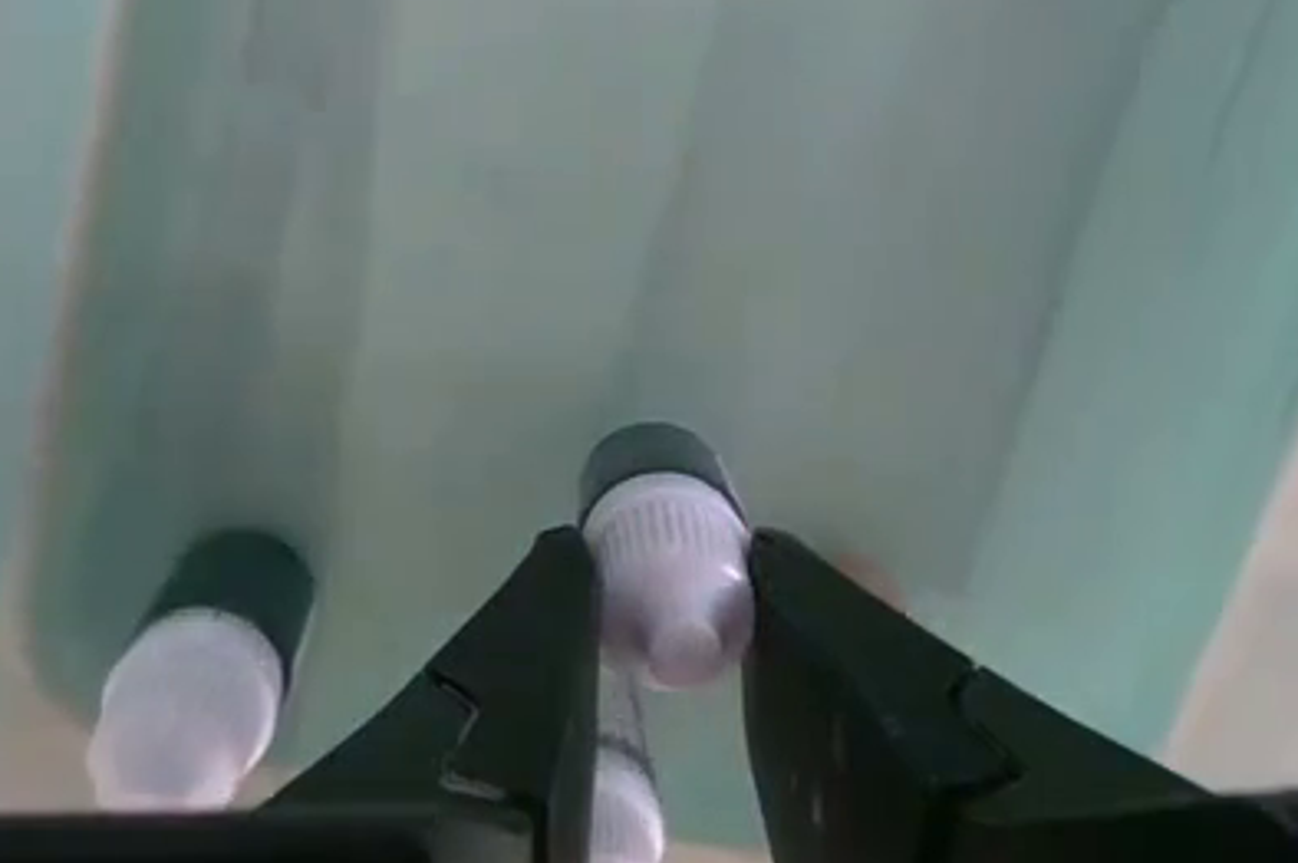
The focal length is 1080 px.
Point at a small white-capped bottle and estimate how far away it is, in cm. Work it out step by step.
Pixel: (199, 680)
Opposite edges: (125, 652), (282, 702)
Apparent size = √((282 - 125)² + (702 - 652)²) = 165 px
True size ≈ 1.9 cm
Depth = focal length × true size / apparent size = 1080 × 1.9 / 165 = 12.4 cm
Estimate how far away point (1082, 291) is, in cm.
14.2
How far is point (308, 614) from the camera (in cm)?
14.1
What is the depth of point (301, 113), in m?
0.127
